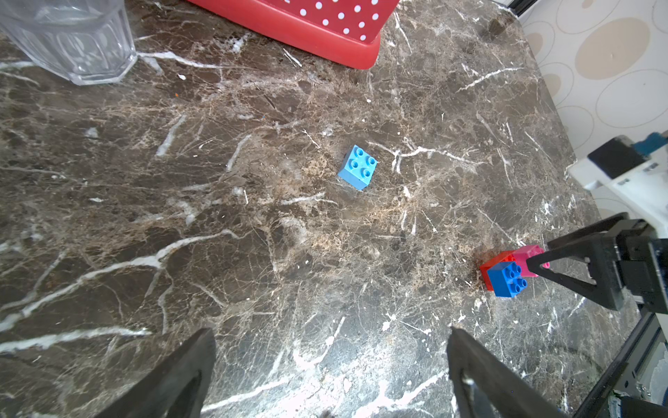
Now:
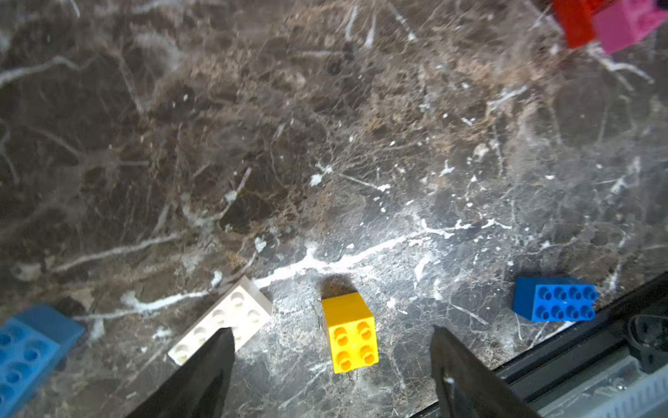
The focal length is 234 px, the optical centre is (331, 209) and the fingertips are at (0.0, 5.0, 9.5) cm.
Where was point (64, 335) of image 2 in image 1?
out of view
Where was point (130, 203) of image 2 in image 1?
[253, 349]
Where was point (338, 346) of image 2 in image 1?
out of view
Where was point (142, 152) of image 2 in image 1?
[270, 304]
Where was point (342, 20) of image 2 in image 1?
[399, 218]
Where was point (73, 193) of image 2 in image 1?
[210, 341]
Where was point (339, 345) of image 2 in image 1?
out of view
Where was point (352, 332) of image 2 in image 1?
out of view
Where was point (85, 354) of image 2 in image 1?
out of view
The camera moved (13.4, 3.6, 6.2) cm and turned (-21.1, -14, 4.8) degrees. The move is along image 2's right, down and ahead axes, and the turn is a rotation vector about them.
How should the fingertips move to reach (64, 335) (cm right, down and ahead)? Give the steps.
In image 1: out of view, so can't triangulate
Depth by eye ≈ 15.1 cm
Right of the camera ≈ -17.4 cm
Down from the camera ≈ 7.6 cm
Offset = (right, down, depth) - fingertips = (-17.4, 7.6, 15.1) - (0.0, 5.0, 9.5) = (-17.4, 2.6, 5.6) cm
Between the fingers? no
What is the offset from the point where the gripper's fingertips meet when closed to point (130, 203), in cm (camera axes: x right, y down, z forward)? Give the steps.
In image 1: (253, 349)
Lens distortion: small
Without the rotation = (253, 349) rotated by (21.1, 14, -4.8) degrees = (326, 249)
Disparity in x = 326 - 130 = 196 px
Pixels from centre = 326 - 331 = -5 px
Depth = (focal length · move right - pixels from centre · move ahead) / disparity = (234 · 13.4 - (-5) · 6.2) / 196 = (3135.6 - (-31)) / 196 = 3166.6 / 196 = 16.2 cm
Right of the camera = (x - centre x) · depth / focal length = (130 - 331) · 16.2 / 234 = -13.9 cm
Down from the camera = (y - centre y) · depth / focal length = (203 - 209) · 16.2 / 234 = -0.4 cm
Offset = (right, down, depth) - fingertips = (-13.9, -0.4, 16.2) - (0.0, 5.0, 9.5) = (-13.9, -5.4, 6.7) cm
Between the fingers? no
